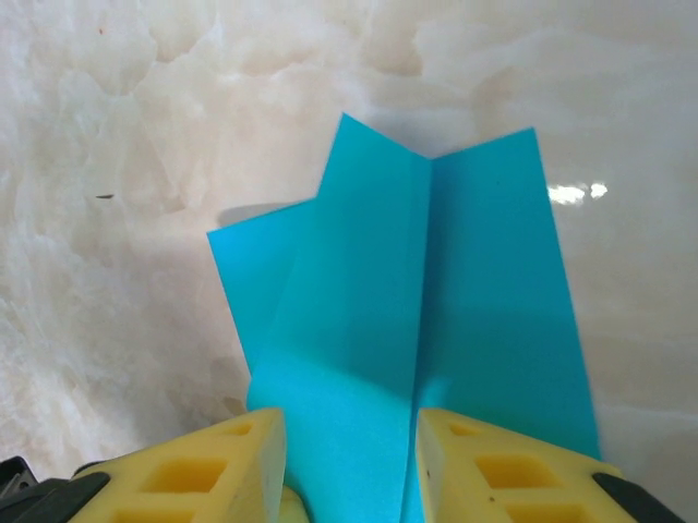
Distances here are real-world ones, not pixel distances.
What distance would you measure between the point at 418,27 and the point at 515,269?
0.167 feet

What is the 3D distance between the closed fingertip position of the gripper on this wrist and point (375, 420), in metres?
0.014

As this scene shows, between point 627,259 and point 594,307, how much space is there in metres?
0.010

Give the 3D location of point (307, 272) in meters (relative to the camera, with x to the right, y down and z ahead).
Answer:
(-0.011, 0.002, 0.109)

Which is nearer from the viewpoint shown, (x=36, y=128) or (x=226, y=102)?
(x=226, y=102)

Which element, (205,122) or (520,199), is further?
(205,122)

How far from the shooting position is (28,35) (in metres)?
0.167

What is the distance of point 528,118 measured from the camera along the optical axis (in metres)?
0.076

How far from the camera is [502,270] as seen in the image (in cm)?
8.4

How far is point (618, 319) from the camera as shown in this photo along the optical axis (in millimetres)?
75

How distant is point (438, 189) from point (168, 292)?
0.107 metres

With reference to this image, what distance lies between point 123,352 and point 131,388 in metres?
0.016

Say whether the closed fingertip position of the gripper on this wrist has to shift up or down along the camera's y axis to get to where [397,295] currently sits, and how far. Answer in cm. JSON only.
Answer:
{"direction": "up", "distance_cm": 2.9}

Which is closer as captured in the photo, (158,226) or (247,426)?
(247,426)

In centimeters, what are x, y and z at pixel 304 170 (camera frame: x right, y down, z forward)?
(-1.1, -2.4, 10.6)

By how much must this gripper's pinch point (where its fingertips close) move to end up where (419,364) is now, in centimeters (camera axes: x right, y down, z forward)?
(1.5, -1.3, 0.3)

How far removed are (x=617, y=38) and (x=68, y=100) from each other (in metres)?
0.179

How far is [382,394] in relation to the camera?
103mm

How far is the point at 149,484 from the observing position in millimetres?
63

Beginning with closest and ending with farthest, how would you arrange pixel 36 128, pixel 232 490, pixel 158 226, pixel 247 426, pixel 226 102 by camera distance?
pixel 232 490 < pixel 247 426 < pixel 226 102 < pixel 158 226 < pixel 36 128

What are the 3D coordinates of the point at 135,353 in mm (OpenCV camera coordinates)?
(-87, 36, 173)

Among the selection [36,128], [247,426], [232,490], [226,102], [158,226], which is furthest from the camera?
[36,128]

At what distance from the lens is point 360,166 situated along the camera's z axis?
0.095 m

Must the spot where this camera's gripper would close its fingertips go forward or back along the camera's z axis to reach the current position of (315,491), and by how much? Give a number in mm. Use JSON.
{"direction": "forward", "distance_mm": 29}

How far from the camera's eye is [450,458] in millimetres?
68

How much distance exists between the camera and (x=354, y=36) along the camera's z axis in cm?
9.1

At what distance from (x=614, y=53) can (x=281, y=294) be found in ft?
0.290
